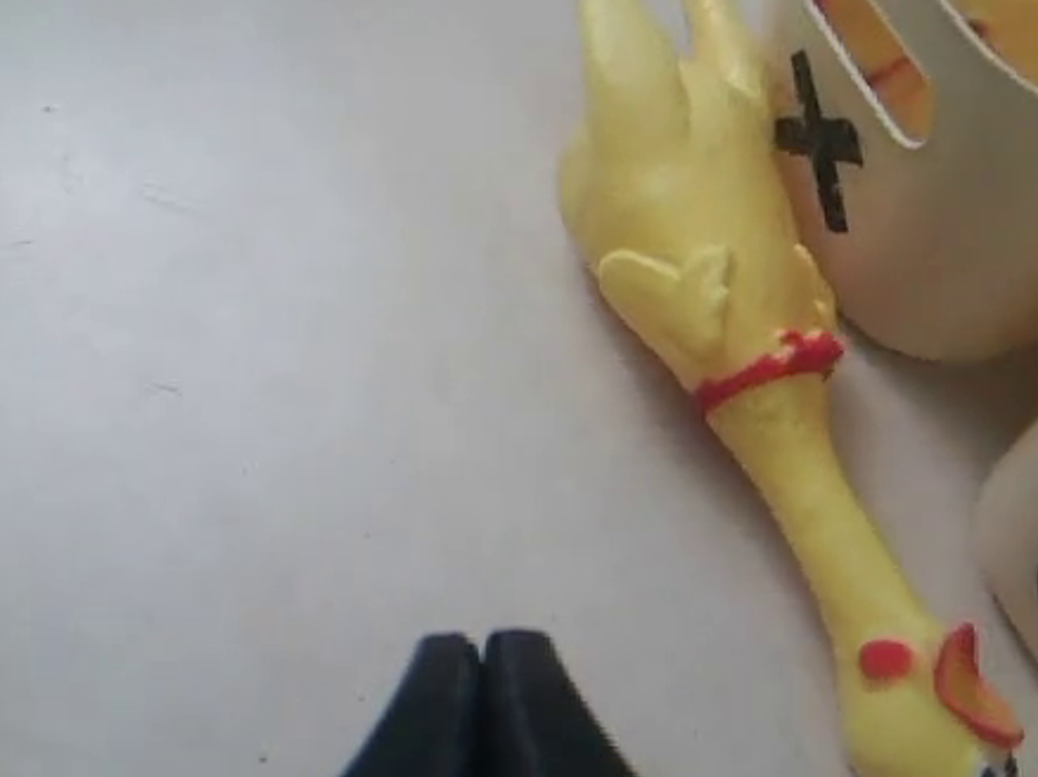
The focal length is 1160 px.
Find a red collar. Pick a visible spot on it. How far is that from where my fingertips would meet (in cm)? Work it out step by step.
Where the fingertips would meet: pixel (476, 715), depth ≈ 12.0 cm
Red collar: pixel (809, 354), depth ≈ 36.6 cm
Ahead = object depth − fingertip depth = 36.6 − 12.0 = 24.6 cm
Right of the fingertips ≈ 10.3 cm
Down from the fingertips ≈ -4.8 cm
Straight-line distance = √(ahead² + right² + down²) = √(24.6² + 10.3² + (-4.8)²) = 27.1 cm
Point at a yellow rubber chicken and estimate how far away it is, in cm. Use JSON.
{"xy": [671, 195], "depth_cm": 37.1}
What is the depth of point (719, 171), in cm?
37.6
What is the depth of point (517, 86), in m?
0.480
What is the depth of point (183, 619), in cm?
37.2
